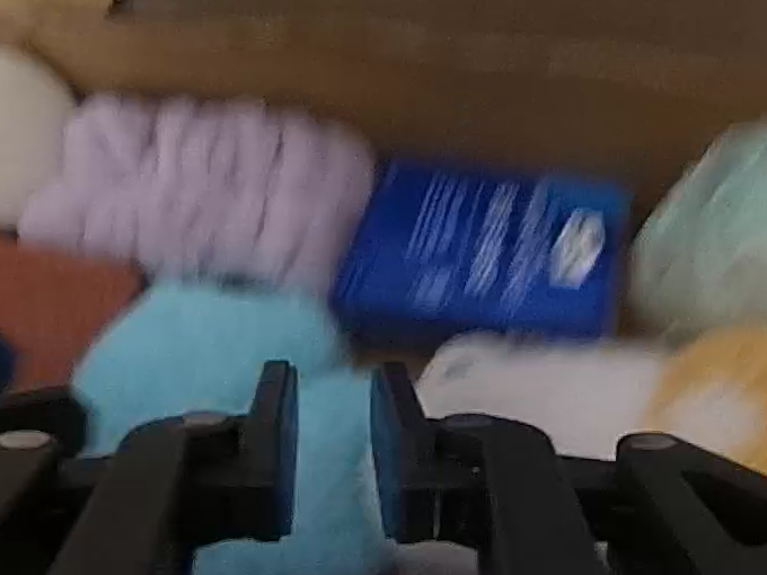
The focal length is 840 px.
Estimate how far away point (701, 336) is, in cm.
16.6
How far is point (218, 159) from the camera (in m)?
0.23
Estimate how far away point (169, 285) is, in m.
0.21
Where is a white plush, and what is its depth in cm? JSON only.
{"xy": [540, 379], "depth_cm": 16.8}
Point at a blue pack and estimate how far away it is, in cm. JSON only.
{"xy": [485, 244], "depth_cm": 21.7}
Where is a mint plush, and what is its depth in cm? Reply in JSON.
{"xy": [739, 232], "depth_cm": 17.4}
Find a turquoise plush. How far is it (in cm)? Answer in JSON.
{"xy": [204, 363], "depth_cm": 18.6}
